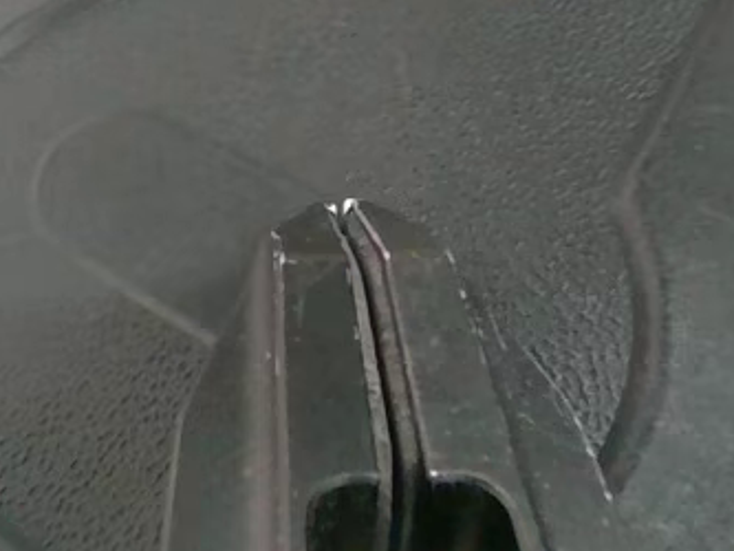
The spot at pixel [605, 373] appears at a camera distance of 0.104 metres.
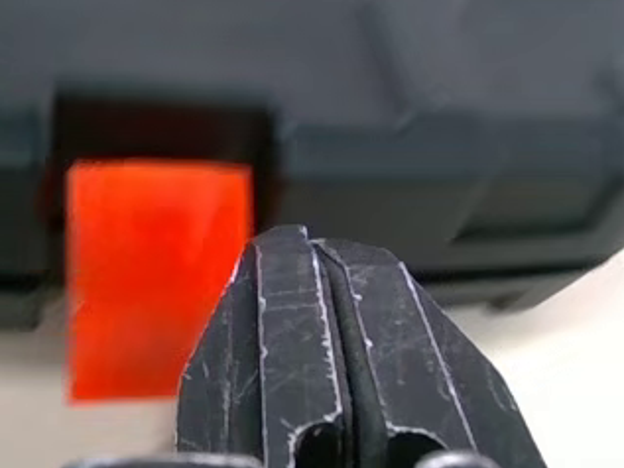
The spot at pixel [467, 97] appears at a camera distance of 0.138 metres.
